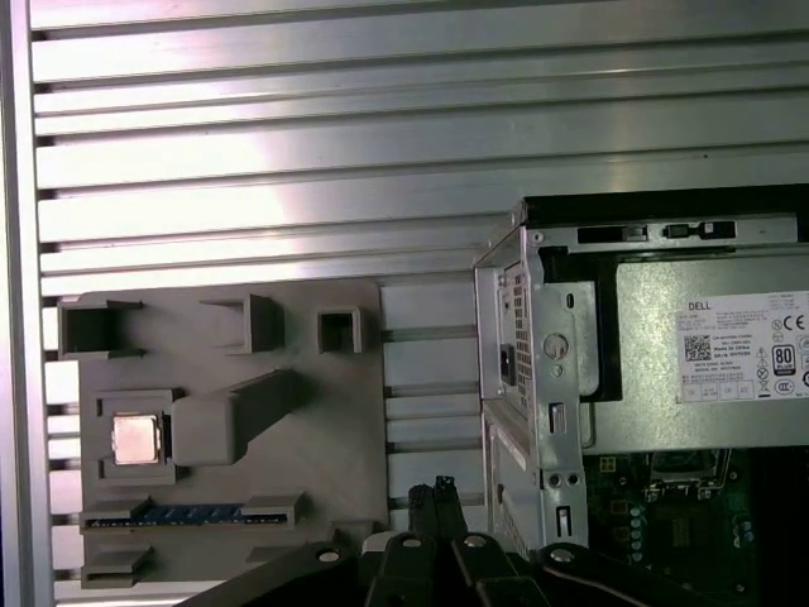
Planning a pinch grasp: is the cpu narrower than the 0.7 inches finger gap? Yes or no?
no
